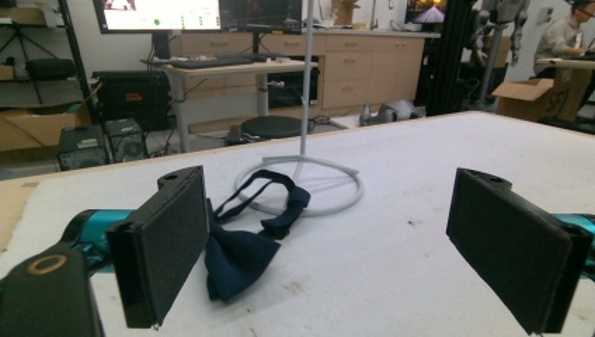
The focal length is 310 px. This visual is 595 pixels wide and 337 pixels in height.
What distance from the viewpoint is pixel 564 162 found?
0.415 metres

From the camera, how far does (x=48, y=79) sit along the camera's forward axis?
2238mm

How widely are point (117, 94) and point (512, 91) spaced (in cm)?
284.7

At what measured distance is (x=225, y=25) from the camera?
1.736m

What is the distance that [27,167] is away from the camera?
6.150 ft

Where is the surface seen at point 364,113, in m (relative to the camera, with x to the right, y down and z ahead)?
(0.638, -0.534, 2.929)

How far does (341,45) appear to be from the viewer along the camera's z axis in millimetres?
2908

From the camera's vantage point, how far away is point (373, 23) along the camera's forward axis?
3.285m

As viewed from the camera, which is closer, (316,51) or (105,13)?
(105,13)

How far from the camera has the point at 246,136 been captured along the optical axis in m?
1.286

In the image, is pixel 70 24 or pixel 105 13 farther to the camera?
pixel 70 24

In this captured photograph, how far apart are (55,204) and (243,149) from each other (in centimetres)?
21.8

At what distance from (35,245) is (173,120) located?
257.6 centimetres

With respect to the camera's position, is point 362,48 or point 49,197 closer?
point 49,197

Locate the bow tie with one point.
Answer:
(242, 242)

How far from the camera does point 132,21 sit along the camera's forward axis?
1.393 meters

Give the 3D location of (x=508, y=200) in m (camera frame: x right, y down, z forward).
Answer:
(0.052, 0.008, 0.074)

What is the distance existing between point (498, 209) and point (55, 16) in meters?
2.937
